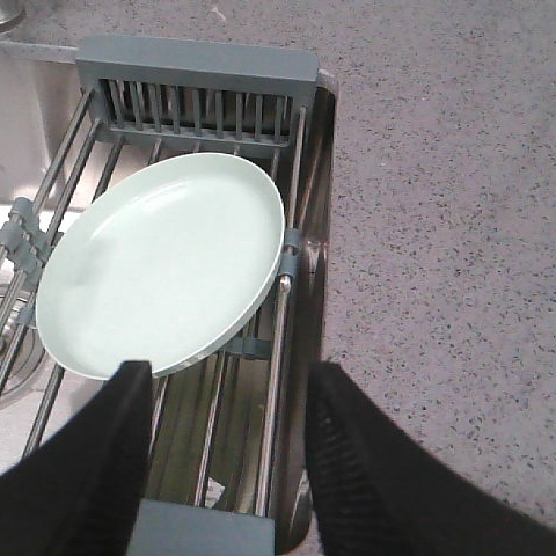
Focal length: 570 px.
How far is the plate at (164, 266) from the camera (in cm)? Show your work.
Actual size ~ 17.8 cm
Edge pixels: (65, 367), (261, 170)
Size in pixels = sqrt((261 - 65)**2 + (367 - 170)**2) = 278 px
Depth = focal length * actual size / size in pixels = 570 * 17.8 / 278 = 36.5 cm
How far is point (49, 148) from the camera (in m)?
0.562
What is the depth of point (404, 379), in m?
0.294
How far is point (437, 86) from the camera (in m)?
0.437
